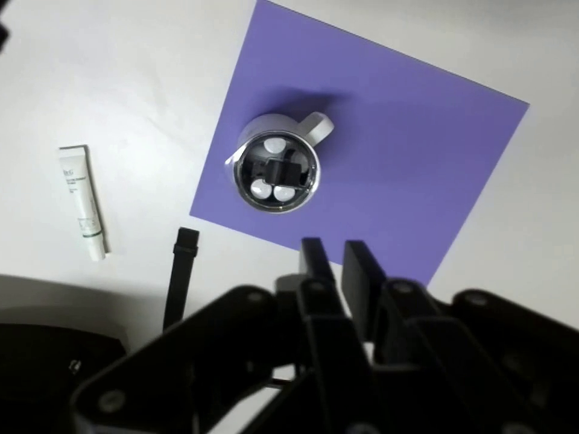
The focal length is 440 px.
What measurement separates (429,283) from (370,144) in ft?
0.699

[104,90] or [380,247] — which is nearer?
[104,90]

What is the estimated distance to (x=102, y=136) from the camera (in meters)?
0.501

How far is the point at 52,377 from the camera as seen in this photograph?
20.61 inches

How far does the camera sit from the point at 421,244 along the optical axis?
583 mm

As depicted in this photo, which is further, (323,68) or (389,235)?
(389,235)

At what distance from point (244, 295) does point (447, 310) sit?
0.188 feet

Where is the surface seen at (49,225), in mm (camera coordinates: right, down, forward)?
(-304, 11, 538)

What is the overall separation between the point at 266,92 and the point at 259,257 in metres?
0.210

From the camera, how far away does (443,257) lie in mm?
592

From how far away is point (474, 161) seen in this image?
0.544 m

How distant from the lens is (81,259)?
1.833 feet

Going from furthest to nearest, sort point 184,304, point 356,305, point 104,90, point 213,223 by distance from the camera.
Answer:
1. point 184,304
2. point 213,223
3. point 104,90
4. point 356,305

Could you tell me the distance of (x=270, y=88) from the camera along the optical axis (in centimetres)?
49.4

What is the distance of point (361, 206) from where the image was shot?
557mm

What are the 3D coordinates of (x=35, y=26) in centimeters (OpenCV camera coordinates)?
(-26.9, -20.3, 45.1)

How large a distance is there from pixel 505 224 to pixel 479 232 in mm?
31

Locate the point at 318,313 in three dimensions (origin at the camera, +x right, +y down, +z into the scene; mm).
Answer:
(7, 24, 110)

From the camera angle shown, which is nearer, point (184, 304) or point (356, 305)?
point (356, 305)

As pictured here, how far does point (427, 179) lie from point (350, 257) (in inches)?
16.40

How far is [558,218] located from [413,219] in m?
0.180

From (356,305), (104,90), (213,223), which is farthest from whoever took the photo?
(213,223)

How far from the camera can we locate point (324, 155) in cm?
52.8
